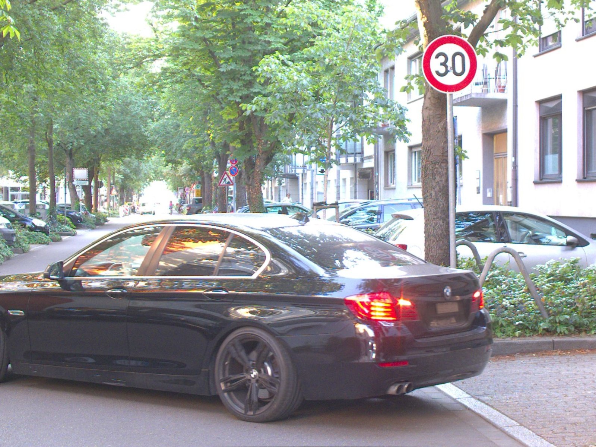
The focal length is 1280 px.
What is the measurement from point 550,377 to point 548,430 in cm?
250

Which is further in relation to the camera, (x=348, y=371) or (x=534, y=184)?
(x=534, y=184)

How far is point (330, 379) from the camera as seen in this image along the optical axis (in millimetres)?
8603

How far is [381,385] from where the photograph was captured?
8.36 metres

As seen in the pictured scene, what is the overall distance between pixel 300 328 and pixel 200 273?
55.5 inches

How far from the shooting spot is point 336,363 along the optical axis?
8.56 m

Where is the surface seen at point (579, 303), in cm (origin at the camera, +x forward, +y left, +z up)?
(1350, -298, -84)

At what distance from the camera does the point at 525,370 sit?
11.7 meters

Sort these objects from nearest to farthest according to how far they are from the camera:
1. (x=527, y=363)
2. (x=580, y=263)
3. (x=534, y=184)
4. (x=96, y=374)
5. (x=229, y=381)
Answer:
(x=229, y=381), (x=96, y=374), (x=527, y=363), (x=580, y=263), (x=534, y=184)

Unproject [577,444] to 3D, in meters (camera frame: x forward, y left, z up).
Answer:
(8.15, -1.79, -1.41)

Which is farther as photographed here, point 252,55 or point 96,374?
point 252,55

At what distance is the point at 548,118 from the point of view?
99.9 feet

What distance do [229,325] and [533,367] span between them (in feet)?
13.3

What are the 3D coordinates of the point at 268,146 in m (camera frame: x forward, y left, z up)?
(39.27, 0.90, 2.36)

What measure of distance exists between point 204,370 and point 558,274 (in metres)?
6.41

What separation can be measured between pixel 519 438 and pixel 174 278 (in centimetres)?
305

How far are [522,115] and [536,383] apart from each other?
22.4 meters

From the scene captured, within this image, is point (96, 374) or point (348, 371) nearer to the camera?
point (348, 371)

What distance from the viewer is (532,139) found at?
3141 cm

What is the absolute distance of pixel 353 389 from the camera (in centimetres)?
842

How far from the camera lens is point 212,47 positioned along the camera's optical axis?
1599 inches

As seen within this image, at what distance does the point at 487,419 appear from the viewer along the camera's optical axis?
30.4 ft

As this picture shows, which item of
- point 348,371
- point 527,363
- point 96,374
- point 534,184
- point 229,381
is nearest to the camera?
point 348,371
